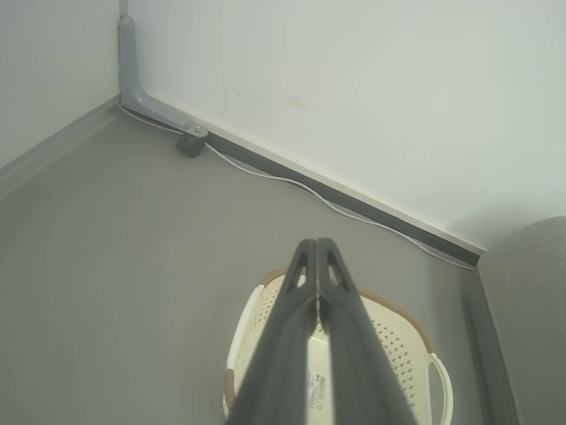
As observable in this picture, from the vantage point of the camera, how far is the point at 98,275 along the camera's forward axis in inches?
21.17

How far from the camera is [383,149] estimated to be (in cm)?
71.0

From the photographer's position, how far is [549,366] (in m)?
0.412

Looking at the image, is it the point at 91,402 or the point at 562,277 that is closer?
the point at 91,402

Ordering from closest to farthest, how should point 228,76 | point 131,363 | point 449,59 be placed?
1. point 131,363
2. point 449,59
3. point 228,76

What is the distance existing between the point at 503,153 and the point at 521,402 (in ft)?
1.685

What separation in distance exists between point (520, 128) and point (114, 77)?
2.958 ft

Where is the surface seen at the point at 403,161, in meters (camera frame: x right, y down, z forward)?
(0.302, -0.130, 0.714)

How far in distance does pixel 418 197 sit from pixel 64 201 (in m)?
0.804

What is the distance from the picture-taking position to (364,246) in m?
0.771

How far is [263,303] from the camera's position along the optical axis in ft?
1.444

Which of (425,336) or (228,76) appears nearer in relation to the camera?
(425,336)

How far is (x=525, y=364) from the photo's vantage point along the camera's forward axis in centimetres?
45.3

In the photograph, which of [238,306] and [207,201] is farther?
[207,201]

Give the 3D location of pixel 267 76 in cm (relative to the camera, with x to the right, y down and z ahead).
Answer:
(-3.1, -30.3, 68.1)

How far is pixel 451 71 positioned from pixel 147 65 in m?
0.680

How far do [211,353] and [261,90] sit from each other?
56.1 cm

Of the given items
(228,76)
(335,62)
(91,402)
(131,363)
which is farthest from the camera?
(228,76)

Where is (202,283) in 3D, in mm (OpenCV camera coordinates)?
(-148, 133, 578)

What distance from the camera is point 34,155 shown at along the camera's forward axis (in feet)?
1.932

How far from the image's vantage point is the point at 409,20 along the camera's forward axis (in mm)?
525

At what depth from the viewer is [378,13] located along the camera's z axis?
533mm

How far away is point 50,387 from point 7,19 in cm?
50.4
